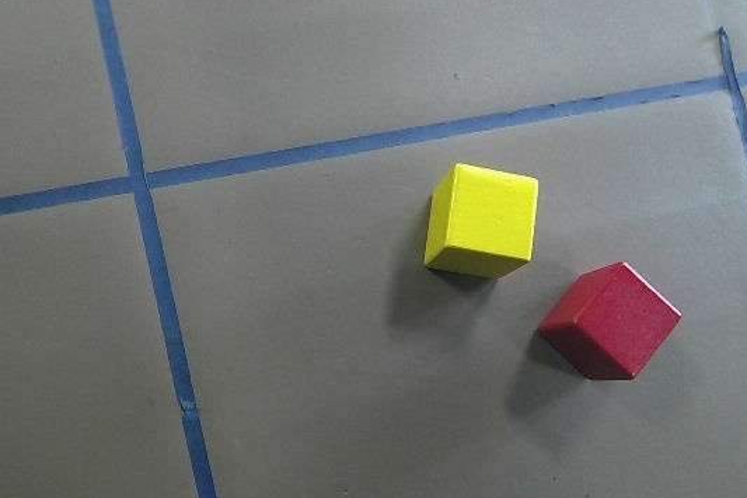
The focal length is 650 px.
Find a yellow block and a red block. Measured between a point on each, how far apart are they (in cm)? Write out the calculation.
Yellow block: pixel (485, 208), depth ≈ 36.0 cm
Red block: pixel (608, 324), depth ≈ 36.3 cm
Difference across the image ≈ 9.5 cm
Depth difference = 36.3 - 36.0 = 0.3 cm
Distance = √(difference across the image² + depth difference²) = √(9.5² + 0.3²) = 9.5 cm
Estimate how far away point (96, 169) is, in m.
0.377
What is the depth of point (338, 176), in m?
0.399
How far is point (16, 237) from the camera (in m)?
0.367
